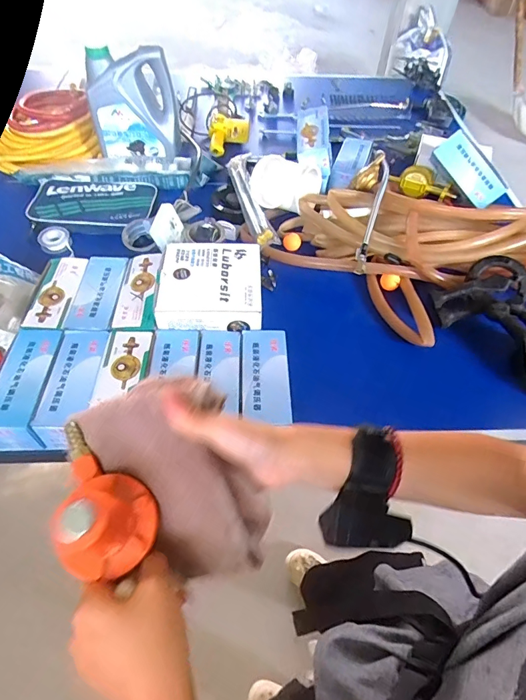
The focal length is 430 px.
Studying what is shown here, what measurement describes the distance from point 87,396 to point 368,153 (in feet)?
3.149

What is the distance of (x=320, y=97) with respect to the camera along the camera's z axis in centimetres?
144.0

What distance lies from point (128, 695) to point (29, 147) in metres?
1.229

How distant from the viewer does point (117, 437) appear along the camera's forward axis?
0.329 metres

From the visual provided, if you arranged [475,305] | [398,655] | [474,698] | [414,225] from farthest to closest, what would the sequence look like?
[414,225]
[475,305]
[398,655]
[474,698]

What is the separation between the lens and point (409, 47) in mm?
2343

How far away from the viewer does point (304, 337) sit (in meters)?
0.838

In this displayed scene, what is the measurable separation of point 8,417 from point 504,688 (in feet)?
2.073

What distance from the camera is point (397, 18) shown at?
2.244 meters

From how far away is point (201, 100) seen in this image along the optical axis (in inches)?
55.06

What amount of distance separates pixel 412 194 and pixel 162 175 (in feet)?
2.086

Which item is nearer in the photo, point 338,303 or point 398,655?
point 398,655

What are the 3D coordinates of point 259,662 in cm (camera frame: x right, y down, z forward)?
(-1.0, 81.8, 111.3)

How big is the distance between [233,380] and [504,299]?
0.551 m

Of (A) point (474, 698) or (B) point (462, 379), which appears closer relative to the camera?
(A) point (474, 698)

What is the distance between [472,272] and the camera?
884 millimetres

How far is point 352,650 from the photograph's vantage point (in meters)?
0.379

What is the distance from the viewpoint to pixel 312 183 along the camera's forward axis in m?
1.022

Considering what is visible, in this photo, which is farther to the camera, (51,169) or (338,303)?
(51,169)

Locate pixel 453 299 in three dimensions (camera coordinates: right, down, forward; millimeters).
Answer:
(370, -99, 826)

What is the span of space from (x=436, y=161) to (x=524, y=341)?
20.26 inches

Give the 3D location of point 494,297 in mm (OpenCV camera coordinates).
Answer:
(445, -100, 815)

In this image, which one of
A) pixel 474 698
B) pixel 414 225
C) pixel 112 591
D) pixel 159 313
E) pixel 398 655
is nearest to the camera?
pixel 474 698
